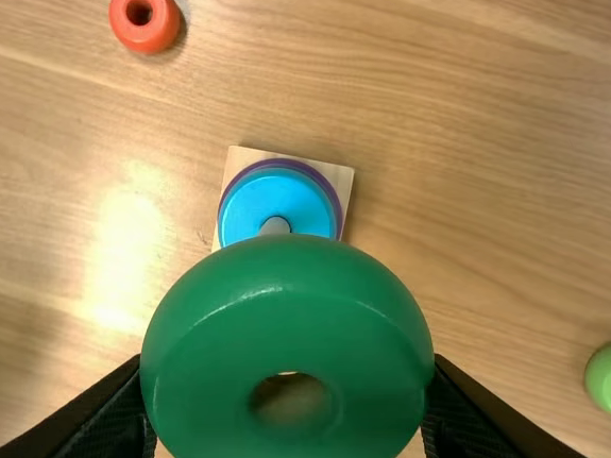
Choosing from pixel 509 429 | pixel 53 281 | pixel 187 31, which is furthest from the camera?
pixel 53 281

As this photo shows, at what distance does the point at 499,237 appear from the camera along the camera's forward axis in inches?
11.74

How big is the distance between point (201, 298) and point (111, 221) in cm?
24.9

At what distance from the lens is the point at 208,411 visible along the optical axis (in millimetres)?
77

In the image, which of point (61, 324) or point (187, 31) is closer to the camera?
point (187, 31)

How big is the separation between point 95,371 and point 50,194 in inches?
5.34

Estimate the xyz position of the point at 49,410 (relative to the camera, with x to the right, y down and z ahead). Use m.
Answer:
(-0.197, 0.140, 0.308)

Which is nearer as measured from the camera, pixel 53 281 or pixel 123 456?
pixel 123 456

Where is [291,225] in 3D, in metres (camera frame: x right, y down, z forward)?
(-0.008, -0.002, 0.228)

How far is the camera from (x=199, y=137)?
0.927ft

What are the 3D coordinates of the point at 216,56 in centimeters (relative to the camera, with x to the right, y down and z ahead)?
(-6.0, -11.7, 27.5)

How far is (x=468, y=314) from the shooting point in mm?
306

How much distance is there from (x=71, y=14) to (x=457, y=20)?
26.0cm

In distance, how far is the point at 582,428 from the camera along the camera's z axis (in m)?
0.321

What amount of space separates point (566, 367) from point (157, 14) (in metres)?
0.378

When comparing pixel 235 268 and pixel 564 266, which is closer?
pixel 235 268

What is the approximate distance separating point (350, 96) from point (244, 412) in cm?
24.2

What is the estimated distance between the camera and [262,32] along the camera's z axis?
0.274m

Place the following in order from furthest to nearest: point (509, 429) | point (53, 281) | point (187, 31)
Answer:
point (53, 281)
point (187, 31)
point (509, 429)

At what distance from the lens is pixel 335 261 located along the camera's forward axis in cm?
7.6

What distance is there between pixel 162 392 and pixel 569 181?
0.311 meters

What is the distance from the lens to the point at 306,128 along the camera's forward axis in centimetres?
28.4

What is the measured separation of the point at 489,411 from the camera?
0.219 feet
